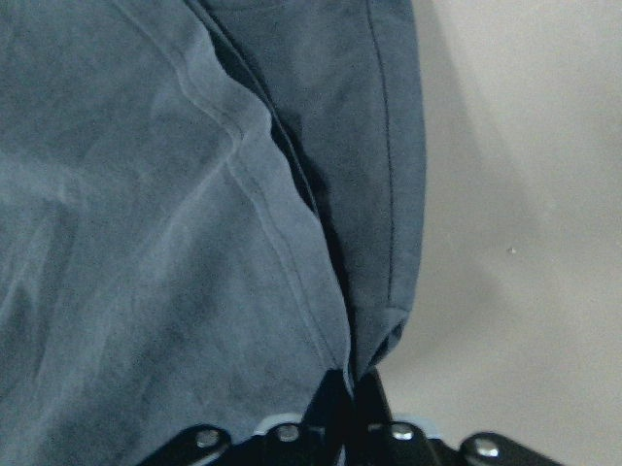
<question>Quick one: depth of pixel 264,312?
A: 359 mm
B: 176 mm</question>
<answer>B</answer>
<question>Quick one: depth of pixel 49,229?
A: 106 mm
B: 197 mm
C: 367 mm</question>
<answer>B</answer>
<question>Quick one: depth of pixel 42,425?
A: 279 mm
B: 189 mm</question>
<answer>B</answer>
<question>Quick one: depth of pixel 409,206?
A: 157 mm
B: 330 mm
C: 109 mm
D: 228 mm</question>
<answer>A</answer>
